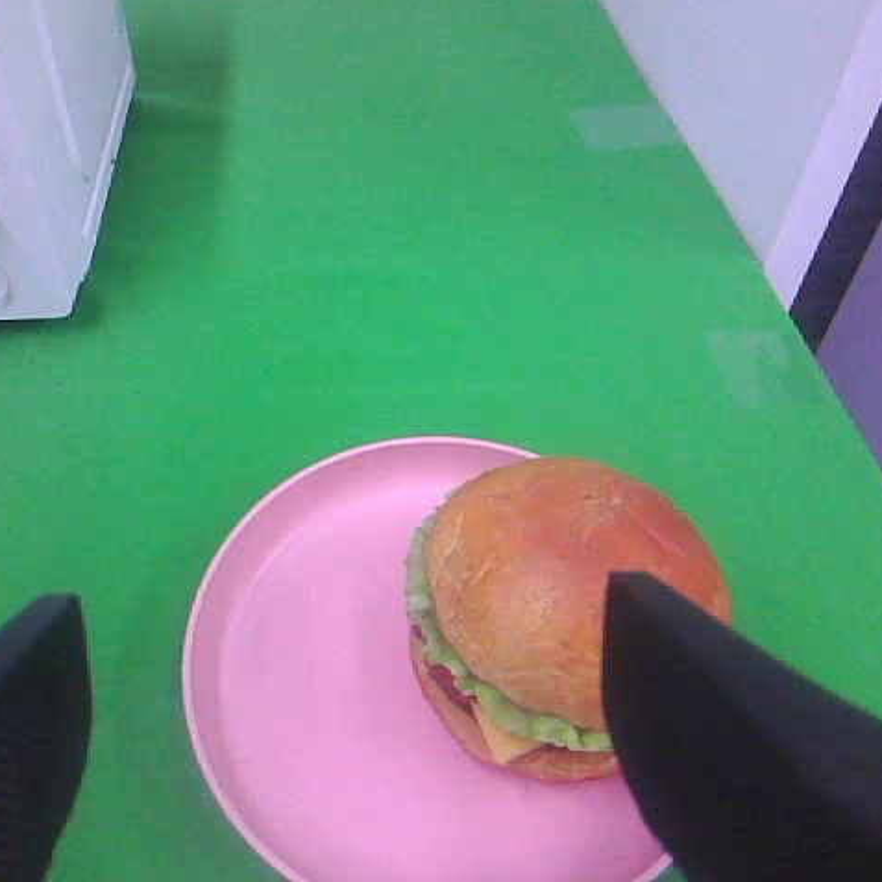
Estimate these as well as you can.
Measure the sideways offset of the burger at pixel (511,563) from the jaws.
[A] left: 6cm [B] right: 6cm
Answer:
B
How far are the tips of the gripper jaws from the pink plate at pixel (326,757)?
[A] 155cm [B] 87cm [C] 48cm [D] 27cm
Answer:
D
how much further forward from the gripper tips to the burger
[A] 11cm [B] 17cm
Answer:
B
